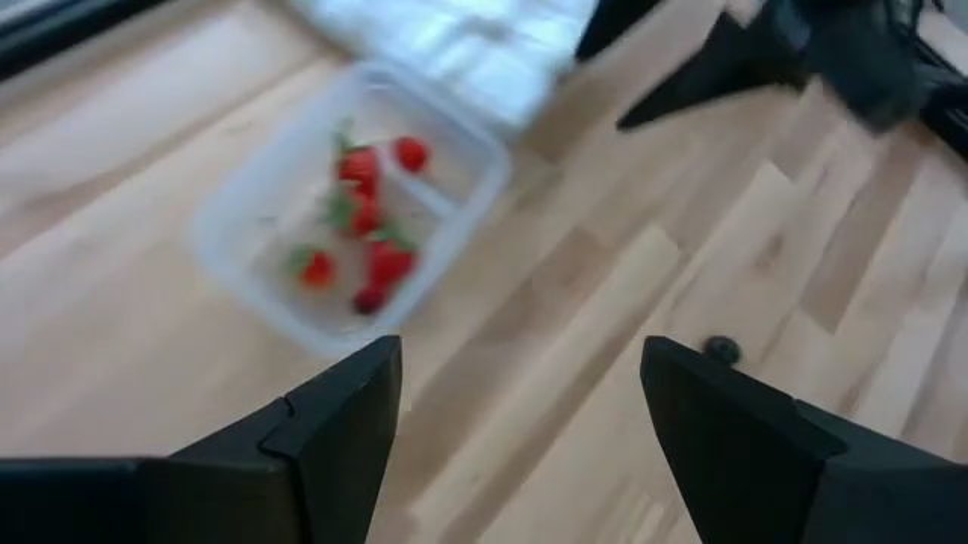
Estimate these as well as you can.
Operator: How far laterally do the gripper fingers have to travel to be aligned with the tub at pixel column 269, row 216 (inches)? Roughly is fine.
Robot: Left 6 in
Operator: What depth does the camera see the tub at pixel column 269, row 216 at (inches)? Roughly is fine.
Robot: 13 in
